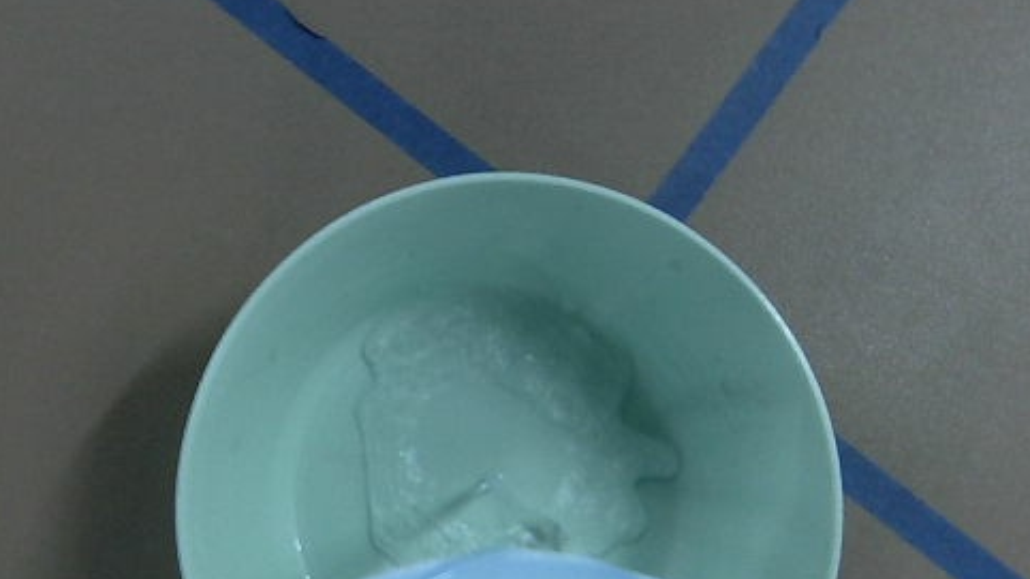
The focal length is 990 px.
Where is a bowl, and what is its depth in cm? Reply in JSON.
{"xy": [498, 360], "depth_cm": 21.8}
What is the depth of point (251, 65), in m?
0.23
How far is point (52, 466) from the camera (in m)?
0.22
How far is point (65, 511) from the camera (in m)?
0.21
